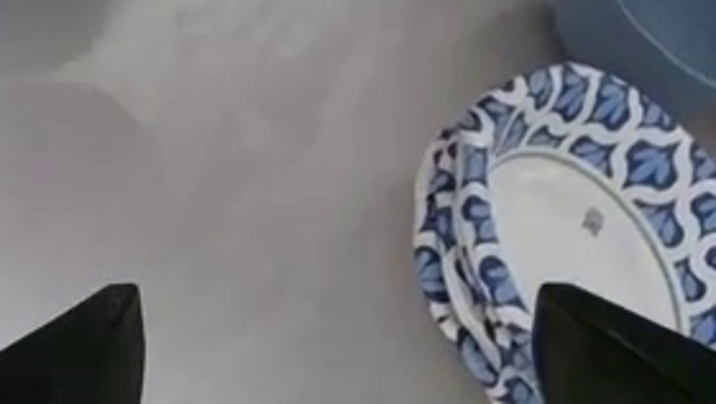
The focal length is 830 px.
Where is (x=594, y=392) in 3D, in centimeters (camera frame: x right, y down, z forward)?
(2.5, 2.1, 9.5)

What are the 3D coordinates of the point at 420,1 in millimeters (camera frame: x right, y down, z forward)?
(37, -126, 523)

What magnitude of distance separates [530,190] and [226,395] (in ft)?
0.618

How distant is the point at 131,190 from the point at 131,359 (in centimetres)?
27.7

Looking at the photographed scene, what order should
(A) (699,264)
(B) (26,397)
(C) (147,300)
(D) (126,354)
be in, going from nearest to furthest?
(B) (26,397) → (D) (126,354) → (C) (147,300) → (A) (699,264)

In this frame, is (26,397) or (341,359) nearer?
(26,397)

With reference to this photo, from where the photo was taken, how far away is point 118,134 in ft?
1.218

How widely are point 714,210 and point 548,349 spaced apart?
37.9cm

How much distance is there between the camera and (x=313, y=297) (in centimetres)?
38.5

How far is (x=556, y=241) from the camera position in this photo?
17.17 inches

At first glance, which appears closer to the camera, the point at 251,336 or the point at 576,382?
the point at 576,382

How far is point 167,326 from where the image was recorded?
341 millimetres

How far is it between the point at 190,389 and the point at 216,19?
200 mm

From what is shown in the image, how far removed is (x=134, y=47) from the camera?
0.398 meters

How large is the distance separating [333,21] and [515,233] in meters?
0.160

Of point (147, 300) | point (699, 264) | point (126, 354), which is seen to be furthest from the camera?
point (699, 264)

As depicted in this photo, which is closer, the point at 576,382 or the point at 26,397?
the point at 26,397

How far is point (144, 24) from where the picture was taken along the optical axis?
407mm

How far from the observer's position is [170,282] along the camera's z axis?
0.351 meters

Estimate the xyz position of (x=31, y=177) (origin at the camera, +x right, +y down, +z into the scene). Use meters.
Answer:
(-0.139, -0.010, 0.340)

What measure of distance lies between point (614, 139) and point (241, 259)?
0.209 meters

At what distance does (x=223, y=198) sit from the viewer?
0.384 metres

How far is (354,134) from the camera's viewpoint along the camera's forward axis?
0.446 meters
